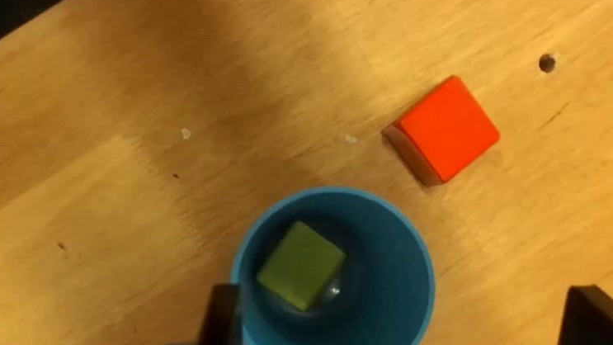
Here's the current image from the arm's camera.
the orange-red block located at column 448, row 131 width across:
4.8 cm
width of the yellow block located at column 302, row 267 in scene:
3.1 cm
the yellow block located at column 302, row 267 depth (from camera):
29.1 cm
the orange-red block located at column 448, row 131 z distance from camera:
30.2 cm
